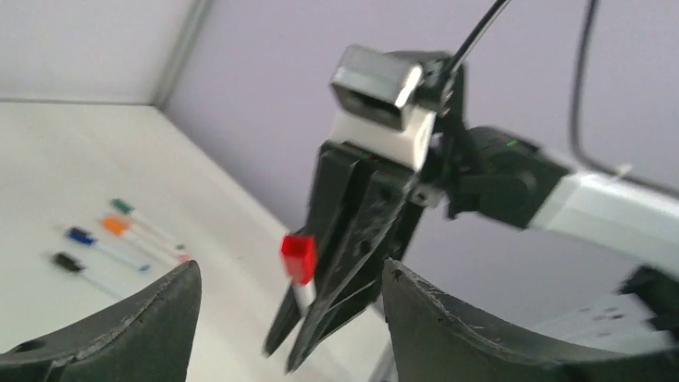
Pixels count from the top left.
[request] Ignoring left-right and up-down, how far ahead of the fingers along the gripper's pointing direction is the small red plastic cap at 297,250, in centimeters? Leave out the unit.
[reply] 2.6
